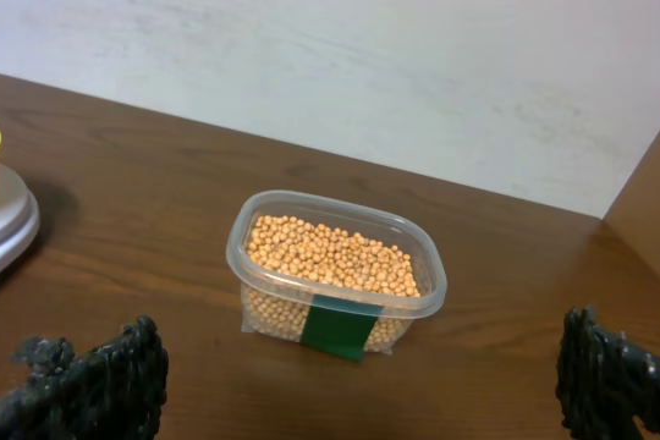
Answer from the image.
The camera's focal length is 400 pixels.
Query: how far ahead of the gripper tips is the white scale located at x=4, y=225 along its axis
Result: 162 mm
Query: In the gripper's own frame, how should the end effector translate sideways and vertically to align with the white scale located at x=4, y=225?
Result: Left 234 mm, then down 42 mm
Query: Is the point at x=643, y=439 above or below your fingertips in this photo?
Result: Below
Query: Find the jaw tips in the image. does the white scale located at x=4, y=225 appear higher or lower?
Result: Higher
